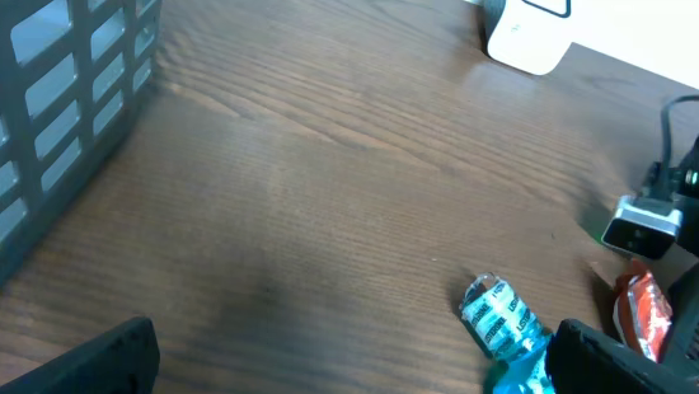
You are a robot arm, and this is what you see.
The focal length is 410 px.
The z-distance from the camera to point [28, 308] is 18 cm.
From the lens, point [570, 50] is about 56 cm away.
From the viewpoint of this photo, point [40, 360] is 17 cm away.
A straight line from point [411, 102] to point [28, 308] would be 30 cm long.
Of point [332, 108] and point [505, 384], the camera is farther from point [332, 108].
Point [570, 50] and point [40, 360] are 64 cm apart.
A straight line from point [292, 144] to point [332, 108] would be 6 cm long.
